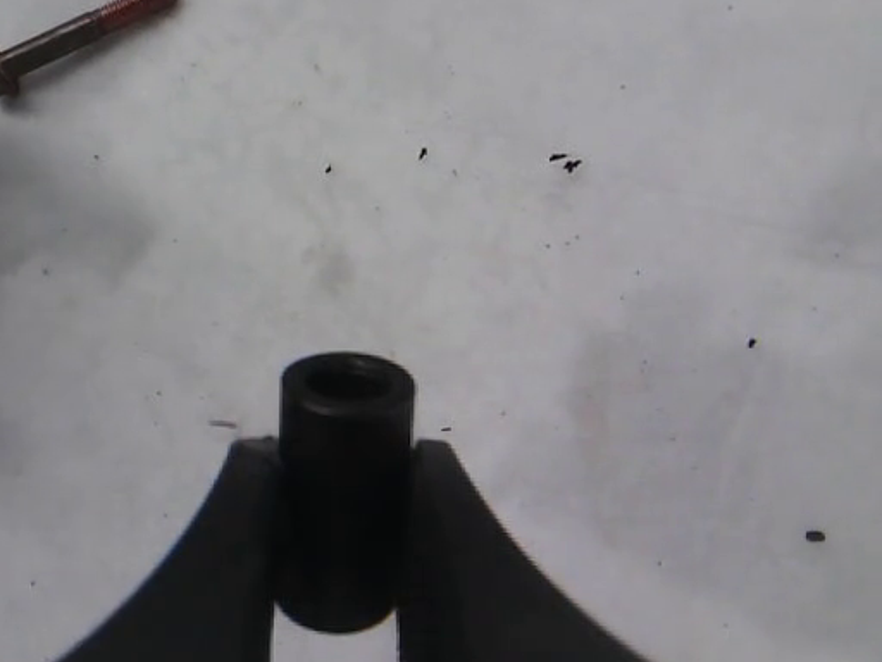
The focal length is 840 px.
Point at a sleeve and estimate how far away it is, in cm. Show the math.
Location: (347, 426)
Endpoints: (336, 632), (349, 351)
Apparent size = sqrt((349 - 336)^2 + (632 - 351)^2) = 281 px
Actual size ≈ 3.7 cm
Distance from the camera = focal length * actual size / apparent size = 840 * 3.7 / 281 = 11.1 cm
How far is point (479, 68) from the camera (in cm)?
25.8
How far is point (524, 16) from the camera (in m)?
0.259
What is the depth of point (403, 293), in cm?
24.6
